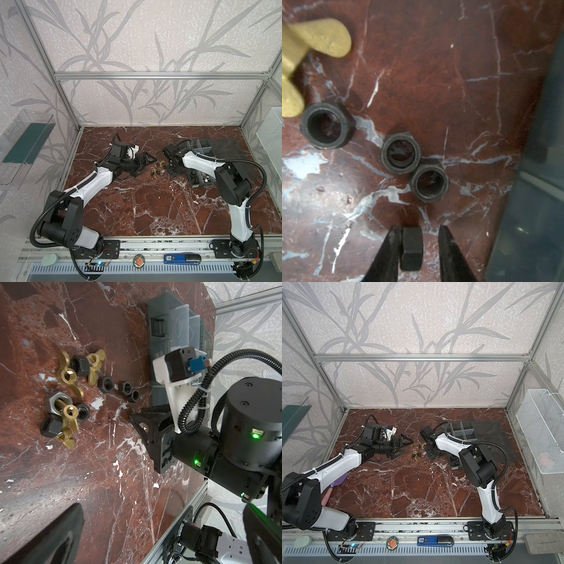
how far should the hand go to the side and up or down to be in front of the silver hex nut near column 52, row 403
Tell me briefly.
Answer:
About 4.6 inches to the left and 1.2 inches up.
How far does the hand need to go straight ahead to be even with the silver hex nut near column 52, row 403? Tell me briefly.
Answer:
Around 3.7 inches to go.
